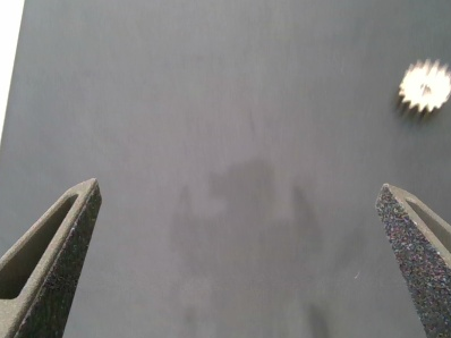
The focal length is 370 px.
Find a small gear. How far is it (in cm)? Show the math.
Location: (428, 81)
Edges: (403, 78), (447, 97)
Size in pixels = √((447 − 403)² + (97 − 78)²) = 48 px
Real size ≈ 4.2 cm
Distance = focal length × real size ÷ size in pixels = 370 × 4.2 ÷ 48 = 32.4 cm
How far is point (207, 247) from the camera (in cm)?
33.0
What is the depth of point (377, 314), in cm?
29.2
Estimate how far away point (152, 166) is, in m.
0.37
